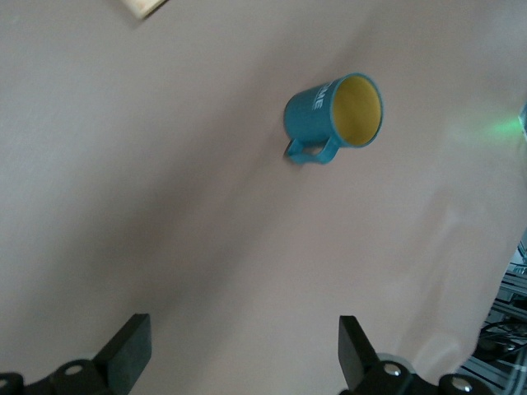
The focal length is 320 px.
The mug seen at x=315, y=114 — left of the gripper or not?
No.
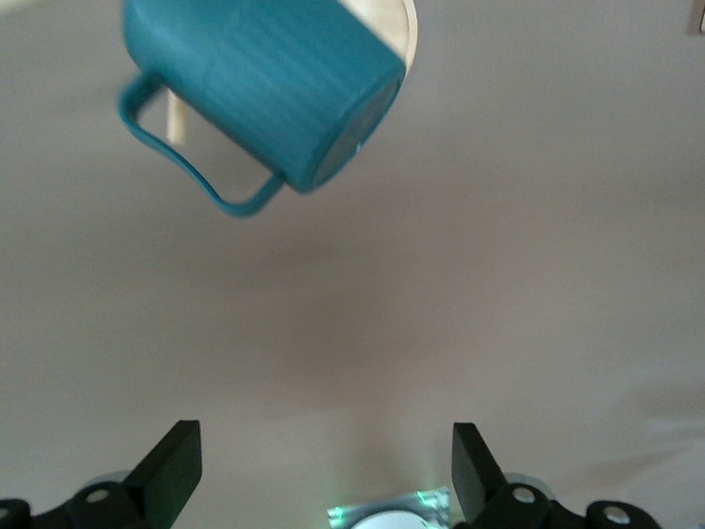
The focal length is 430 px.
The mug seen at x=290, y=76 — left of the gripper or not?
Yes.
